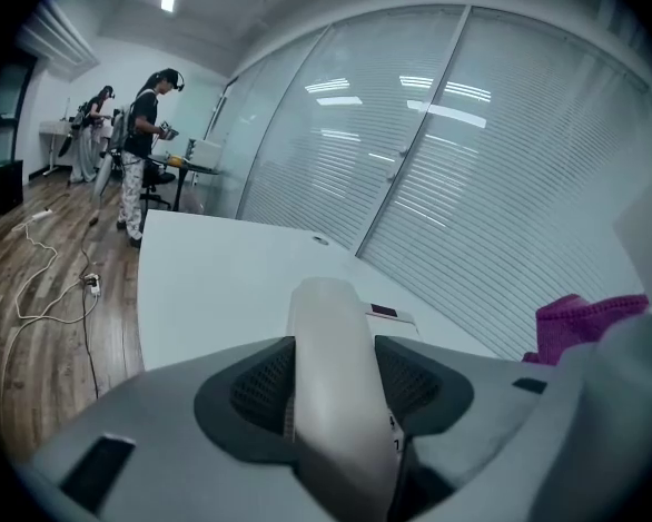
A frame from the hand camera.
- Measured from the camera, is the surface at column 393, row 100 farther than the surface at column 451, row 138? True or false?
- True
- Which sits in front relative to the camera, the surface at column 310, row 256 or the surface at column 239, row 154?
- The surface at column 310, row 256
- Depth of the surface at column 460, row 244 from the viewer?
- Around 0.434 m
